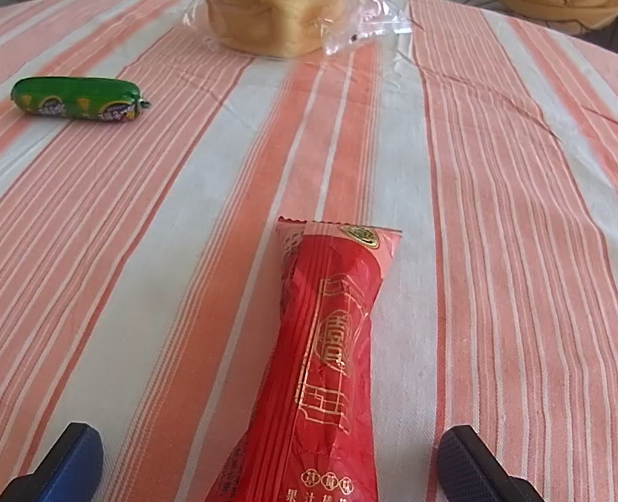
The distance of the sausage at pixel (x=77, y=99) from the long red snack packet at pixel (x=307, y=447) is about 22cm.
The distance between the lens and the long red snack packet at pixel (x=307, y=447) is 8cm.
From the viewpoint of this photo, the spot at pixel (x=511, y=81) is 29cm away.
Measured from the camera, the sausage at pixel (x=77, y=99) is 21cm away.
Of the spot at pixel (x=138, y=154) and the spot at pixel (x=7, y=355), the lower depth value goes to the spot at pixel (x=7, y=355).
